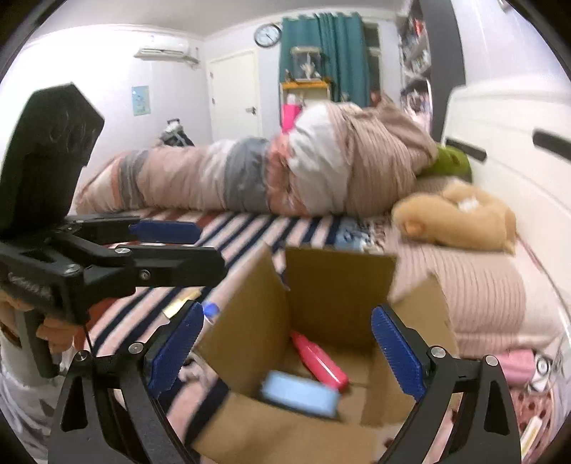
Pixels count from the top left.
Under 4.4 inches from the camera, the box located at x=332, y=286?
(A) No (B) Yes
A
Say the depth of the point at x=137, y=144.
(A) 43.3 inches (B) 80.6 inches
B
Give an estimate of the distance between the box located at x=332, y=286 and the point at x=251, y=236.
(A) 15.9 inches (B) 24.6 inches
A
